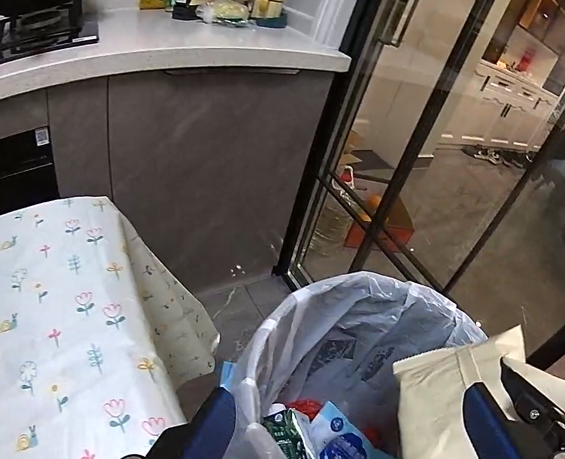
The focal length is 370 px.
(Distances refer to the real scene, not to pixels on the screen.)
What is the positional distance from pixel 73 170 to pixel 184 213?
0.32m

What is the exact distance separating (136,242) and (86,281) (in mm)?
124

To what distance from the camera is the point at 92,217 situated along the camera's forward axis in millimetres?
340

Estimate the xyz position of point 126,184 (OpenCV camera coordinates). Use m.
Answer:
(-0.347, -0.109, 0.765)

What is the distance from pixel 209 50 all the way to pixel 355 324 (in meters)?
0.57

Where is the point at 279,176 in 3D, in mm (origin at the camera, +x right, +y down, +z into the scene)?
(-11, -143, 988)

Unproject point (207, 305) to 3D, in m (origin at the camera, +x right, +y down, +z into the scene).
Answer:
(-0.247, 0.239, 1.168)

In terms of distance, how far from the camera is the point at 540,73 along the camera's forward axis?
46.9cm

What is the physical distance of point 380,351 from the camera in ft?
1.30

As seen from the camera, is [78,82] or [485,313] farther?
[485,313]

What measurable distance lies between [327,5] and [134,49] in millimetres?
479

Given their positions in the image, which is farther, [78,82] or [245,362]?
[78,82]

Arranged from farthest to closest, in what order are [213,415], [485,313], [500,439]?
[485,313], [213,415], [500,439]

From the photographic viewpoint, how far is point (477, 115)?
1.992ft

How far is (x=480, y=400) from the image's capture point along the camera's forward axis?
0.09 meters

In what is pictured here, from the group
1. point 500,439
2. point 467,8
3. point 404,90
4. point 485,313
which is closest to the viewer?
point 500,439

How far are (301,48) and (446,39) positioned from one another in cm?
31.5

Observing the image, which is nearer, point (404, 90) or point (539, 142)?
point (539, 142)

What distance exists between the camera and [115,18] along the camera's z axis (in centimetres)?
81.2

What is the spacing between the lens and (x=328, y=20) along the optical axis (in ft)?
2.65

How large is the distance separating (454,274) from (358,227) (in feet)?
1.05

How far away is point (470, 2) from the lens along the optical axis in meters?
0.55

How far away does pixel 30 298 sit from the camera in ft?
0.84
